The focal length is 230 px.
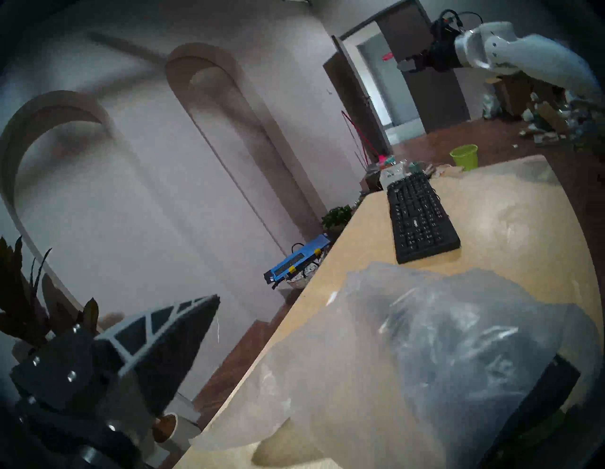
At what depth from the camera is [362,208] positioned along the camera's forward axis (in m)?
0.84

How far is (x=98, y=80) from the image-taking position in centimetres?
112.6

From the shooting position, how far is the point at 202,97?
1850 mm

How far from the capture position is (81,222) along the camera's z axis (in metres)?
1.18

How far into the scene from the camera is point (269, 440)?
31.3cm

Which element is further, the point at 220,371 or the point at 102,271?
the point at 220,371

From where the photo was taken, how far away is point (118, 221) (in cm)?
133.8

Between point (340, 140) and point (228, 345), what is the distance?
2.92 m

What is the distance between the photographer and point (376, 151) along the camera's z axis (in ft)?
12.70

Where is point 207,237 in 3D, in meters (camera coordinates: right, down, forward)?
(-0.627, 0.030, 1.569)

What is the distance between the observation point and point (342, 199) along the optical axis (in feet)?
9.01

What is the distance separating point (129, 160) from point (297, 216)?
1575 mm

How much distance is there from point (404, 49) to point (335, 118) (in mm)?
1616

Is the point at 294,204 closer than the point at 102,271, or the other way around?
the point at 102,271

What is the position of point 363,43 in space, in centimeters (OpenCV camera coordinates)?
(154.1, -442.3, 476.1)

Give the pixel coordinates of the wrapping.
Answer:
(425,344)

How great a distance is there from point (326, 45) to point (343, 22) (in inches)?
19.52

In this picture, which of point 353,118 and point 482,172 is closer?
point 482,172
